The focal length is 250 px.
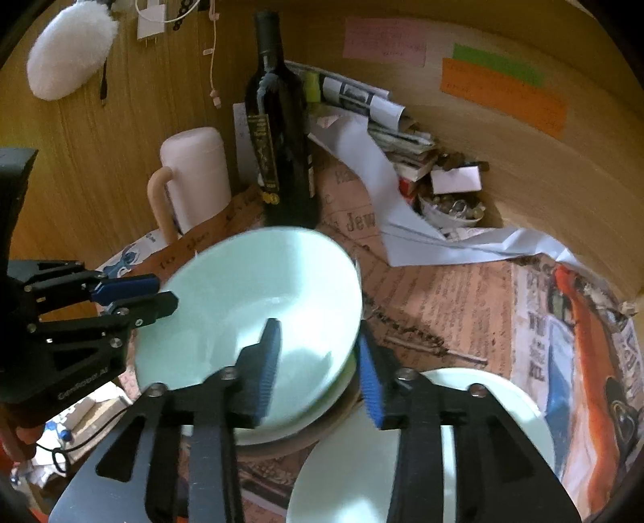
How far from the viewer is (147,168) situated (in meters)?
0.25

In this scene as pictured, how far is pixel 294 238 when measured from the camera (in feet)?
0.57

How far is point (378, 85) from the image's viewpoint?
0.33m

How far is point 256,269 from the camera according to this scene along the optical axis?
7.20 inches

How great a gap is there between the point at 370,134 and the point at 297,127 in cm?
9.5

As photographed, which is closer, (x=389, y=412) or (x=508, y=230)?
(x=389, y=412)

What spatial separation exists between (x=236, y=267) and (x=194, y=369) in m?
0.08

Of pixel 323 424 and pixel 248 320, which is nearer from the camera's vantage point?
pixel 323 424

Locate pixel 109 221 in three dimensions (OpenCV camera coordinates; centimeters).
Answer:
(-27.1, -5.9, 24.0)

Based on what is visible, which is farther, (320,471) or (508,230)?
(508,230)

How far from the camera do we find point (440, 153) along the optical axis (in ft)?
1.09

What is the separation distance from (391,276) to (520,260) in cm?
23.0

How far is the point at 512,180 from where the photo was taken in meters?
0.28

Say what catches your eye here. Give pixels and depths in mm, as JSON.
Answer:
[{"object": "table", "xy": [442, 290], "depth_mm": 247}]

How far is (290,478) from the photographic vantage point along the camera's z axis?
0.388 ft

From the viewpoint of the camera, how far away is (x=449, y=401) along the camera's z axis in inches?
2.52

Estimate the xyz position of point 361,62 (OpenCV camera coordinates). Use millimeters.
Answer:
(79, -346, 312)

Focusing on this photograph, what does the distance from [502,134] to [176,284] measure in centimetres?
44.2
